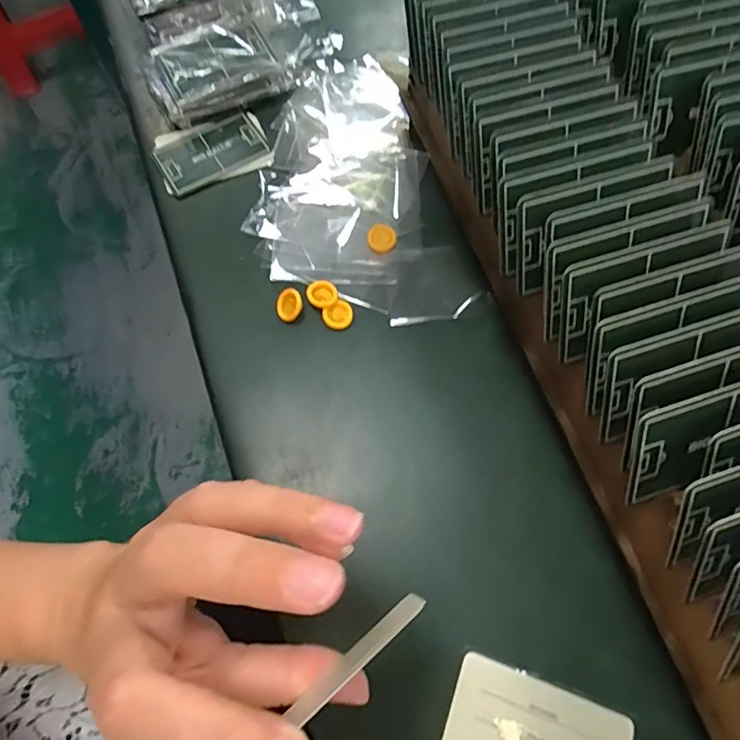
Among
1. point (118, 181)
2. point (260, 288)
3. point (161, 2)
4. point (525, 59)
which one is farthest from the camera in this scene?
point (118, 181)

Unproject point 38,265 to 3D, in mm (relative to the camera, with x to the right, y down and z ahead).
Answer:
(-863, -273, 1308)

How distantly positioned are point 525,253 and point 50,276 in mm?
1377

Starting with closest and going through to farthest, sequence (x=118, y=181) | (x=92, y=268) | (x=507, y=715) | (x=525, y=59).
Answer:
(x=507, y=715)
(x=525, y=59)
(x=92, y=268)
(x=118, y=181)

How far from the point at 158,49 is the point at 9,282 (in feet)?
3.846

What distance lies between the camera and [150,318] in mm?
1203

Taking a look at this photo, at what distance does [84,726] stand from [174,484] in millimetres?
803

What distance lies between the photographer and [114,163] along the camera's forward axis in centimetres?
146.2

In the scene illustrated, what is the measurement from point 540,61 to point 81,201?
1443 millimetres

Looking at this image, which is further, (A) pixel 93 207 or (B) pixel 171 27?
(A) pixel 93 207

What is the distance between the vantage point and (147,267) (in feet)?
4.140

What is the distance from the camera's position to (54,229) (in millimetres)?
1346

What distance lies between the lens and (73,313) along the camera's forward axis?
123.2 cm

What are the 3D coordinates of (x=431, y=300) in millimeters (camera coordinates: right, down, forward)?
(42, -47, 343)

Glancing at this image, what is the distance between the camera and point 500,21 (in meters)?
0.289

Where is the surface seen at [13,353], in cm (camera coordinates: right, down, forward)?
(-84.0, -3.9, 118.6)

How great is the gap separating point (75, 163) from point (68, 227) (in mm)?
277

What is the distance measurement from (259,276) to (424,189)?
13.5 centimetres

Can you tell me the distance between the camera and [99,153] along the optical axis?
1.489 metres

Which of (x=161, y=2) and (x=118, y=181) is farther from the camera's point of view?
(x=118, y=181)

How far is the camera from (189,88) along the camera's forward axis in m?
0.392

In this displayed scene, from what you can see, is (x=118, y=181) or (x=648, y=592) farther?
(x=118, y=181)

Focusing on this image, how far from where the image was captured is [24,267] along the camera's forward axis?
1307 millimetres
